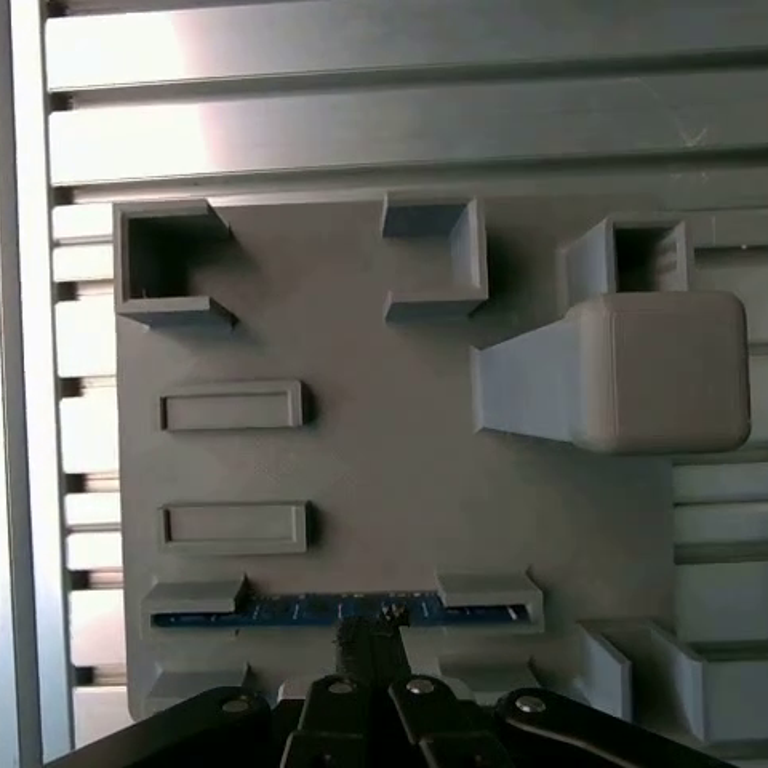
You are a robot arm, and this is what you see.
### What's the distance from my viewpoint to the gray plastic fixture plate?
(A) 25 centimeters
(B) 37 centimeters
(A) 25 centimeters

